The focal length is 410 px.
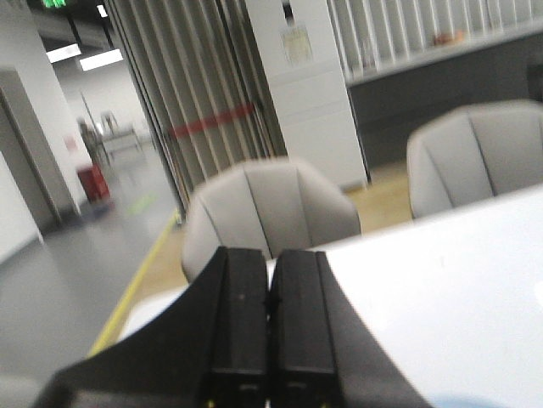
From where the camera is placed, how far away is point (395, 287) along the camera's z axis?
28.13 inches

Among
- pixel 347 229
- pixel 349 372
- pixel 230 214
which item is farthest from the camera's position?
pixel 230 214

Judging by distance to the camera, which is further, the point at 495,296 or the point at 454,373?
the point at 495,296

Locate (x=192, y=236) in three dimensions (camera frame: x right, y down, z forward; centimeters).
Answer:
(-21.1, 13.6, 109.8)

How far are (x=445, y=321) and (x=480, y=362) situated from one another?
0.293 ft

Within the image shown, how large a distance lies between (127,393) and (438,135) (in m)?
1.149

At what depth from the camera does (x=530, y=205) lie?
0.853 meters

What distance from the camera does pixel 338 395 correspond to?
6.9 cm

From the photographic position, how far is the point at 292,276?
0.324 feet

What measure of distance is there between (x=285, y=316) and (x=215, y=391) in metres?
0.020

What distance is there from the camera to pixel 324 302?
0.295 ft

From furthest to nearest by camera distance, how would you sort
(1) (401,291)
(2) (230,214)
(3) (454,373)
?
1. (2) (230,214)
2. (1) (401,291)
3. (3) (454,373)

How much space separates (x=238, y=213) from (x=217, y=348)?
1110 millimetres

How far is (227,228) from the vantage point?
1.164m

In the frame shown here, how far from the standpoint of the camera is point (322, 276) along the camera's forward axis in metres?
0.099

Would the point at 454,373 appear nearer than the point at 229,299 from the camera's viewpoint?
No

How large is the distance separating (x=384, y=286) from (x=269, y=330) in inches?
26.96

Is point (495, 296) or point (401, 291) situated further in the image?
point (401, 291)

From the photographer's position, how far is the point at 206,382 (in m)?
0.068

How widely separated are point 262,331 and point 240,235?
1.103 m

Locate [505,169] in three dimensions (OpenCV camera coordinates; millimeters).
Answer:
(596, -40, 1074)

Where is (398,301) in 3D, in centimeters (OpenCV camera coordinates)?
(20.4, 18.8, 67.7)

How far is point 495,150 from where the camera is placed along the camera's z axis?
108.0 centimetres
